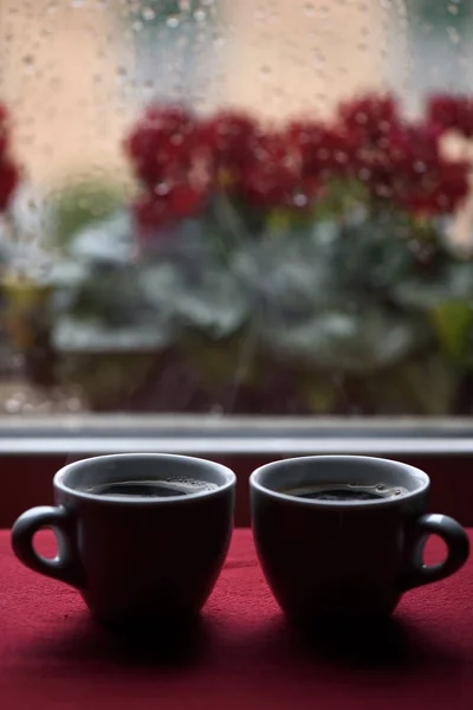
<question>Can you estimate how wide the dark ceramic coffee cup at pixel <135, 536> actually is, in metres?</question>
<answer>approx. 0.062 m</answer>
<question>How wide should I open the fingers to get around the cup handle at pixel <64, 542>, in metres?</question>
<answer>approx. 0.023 m</answer>
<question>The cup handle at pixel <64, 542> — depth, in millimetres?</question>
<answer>approx. 506 mm</answer>
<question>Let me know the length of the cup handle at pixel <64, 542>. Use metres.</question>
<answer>approx. 0.036 m</answer>
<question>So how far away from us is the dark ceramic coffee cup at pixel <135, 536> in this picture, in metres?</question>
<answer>approx. 0.492 m</answer>
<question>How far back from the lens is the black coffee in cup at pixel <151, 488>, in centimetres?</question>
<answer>approx. 54.1 cm</answer>
